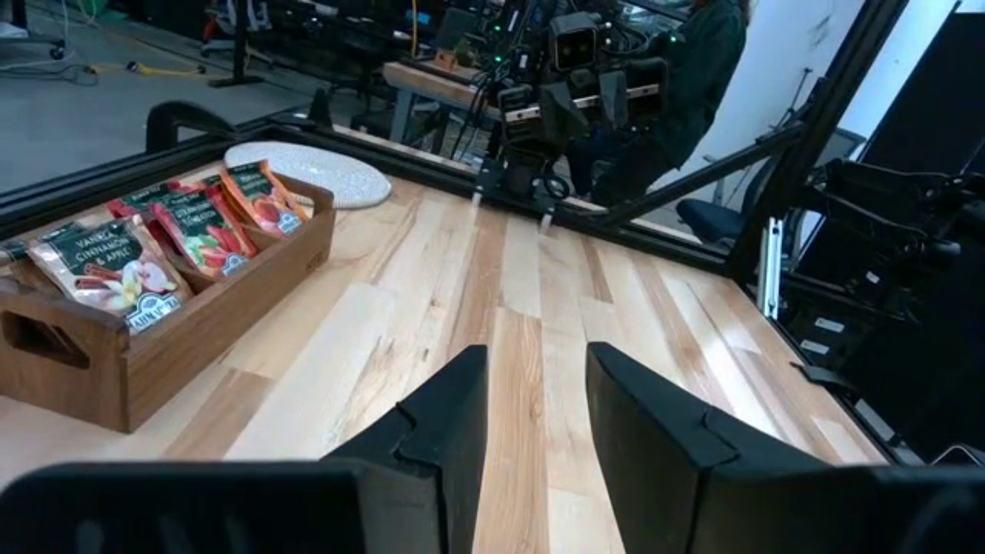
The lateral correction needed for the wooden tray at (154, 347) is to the left.
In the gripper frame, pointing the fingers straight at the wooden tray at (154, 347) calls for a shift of 181 millimeters to the left and 59 millimeters down.
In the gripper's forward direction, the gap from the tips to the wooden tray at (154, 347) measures 124 millimeters.
